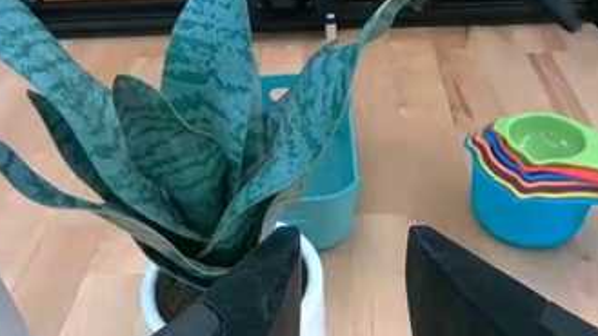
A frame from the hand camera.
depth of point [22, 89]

approx. 61.0 centimetres

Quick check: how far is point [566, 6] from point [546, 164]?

approx. 15.7 centimetres

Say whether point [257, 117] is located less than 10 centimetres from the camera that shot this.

no

